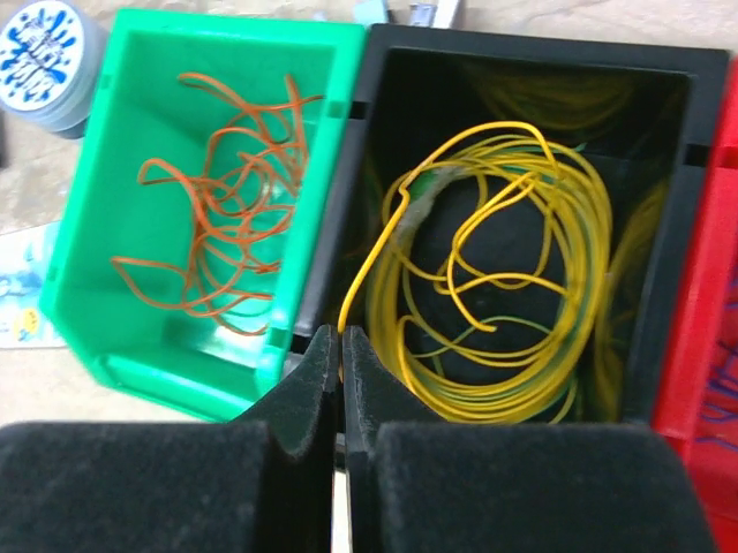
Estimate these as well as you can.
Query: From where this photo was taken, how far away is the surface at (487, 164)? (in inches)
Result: 9.1 in
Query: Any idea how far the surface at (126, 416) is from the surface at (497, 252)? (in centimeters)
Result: 23.0 cm
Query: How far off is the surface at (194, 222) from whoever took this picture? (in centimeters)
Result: 27.6 cm
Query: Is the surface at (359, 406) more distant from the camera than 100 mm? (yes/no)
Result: no
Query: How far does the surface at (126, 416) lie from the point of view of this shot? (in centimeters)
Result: 28.7 cm
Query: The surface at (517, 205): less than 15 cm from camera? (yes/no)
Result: no
